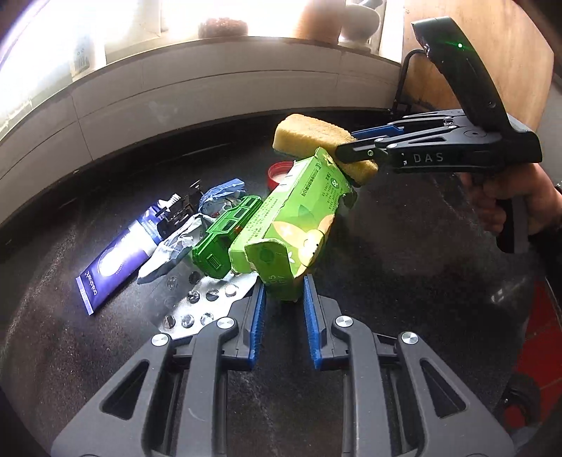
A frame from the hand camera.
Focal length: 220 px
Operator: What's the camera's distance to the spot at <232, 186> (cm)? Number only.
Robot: 19.8
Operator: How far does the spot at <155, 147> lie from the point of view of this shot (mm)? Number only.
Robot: 257
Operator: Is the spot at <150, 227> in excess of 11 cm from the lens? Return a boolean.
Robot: true
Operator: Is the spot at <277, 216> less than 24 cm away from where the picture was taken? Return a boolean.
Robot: true
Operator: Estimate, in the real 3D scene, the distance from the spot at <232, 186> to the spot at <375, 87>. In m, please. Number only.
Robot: 0.407
